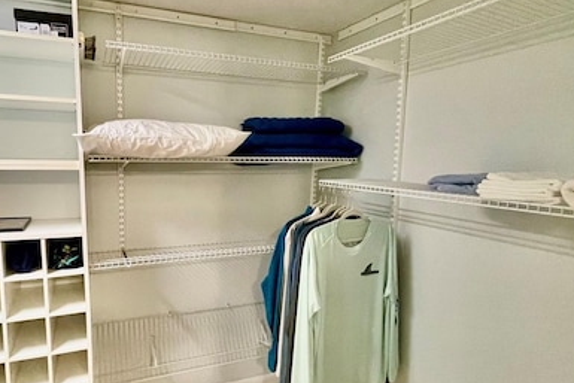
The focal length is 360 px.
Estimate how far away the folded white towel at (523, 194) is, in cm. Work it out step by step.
Edges: (476, 192), (561, 197)
True size ≈ 23.0 cm
Apparent size = √((561 - 476)² + (197 - 192)²) = 85 px
Distance = focal length · true size / apparent size = 360 · 23.0 / 85 = 97.4 cm
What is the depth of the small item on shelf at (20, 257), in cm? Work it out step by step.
Edges: (4, 257), (41, 257)
True size ≈ 15.2 cm
Apparent size = 41 - 4 = 37 px
Distance = focal length · true size / apparent size = 360 · 15.2 / 37 = 147.9 cm
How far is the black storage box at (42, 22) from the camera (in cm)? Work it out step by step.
Edges: (14, 19), (72, 26)
True size ≈ 24.0 cm
Apparent size = √((72 - 14)² + (26 - 19)²) = 58 px
Distance = focal length · true size / apparent size = 360 · 24.0 / 58 = 149.0 cm
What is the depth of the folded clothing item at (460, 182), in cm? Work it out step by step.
Edges: (427, 181), (485, 178)
True size ≈ 19.8 cm
Apparent size = √((485 - 427)² + (181 - 178)²) = 58 px
Distance = focal length · true size / apparent size = 360 · 19.8 / 58 = 122.9 cm
